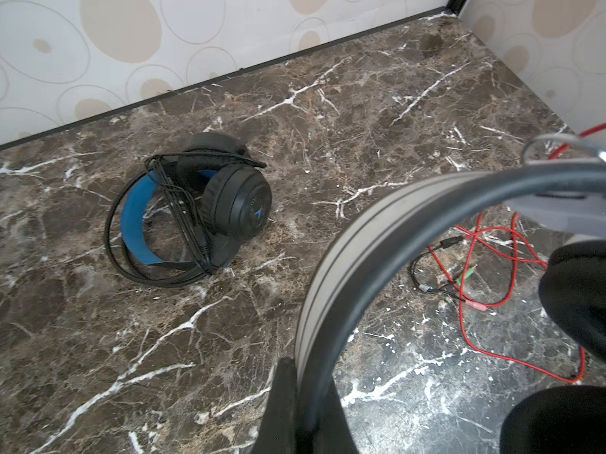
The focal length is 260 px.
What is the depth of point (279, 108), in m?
0.48
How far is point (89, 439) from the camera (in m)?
0.29
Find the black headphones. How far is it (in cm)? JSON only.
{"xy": [212, 171], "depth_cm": 32.8}
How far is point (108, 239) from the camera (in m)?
0.34
